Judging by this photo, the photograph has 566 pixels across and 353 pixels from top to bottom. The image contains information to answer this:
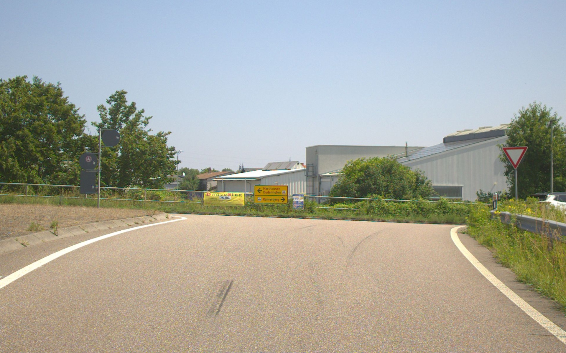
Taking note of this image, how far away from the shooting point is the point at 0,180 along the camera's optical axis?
51.5m

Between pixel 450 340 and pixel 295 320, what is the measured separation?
1485 mm

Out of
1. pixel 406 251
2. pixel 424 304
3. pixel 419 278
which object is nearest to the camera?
pixel 424 304

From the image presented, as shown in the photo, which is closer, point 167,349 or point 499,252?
point 167,349

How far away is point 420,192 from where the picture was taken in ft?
214

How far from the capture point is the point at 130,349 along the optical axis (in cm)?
796

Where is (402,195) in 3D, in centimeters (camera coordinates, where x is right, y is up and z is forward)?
(784, -145, 6536)

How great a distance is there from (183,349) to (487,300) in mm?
4794

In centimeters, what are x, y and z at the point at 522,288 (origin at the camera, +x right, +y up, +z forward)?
(308, -147, 1291)

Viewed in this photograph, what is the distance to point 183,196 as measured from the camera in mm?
53521

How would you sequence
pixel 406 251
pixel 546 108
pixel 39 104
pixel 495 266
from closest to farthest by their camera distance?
pixel 495 266, pixel 406 251, pixel 39 104, pixel 546 108

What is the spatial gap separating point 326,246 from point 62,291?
25.7ft

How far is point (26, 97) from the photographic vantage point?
55686 millimetres

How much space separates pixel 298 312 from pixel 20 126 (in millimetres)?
47030

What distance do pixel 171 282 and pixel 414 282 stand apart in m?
3.25

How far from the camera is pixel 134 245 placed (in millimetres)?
16621

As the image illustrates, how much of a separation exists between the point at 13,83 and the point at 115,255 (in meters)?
42.5

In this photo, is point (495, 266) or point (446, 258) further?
point (446, 258)

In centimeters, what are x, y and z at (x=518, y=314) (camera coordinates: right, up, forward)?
(248, -147, 1056)

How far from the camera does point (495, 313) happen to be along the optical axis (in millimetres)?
10589

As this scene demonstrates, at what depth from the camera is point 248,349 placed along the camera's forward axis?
7.96m

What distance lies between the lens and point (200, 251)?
15890mm
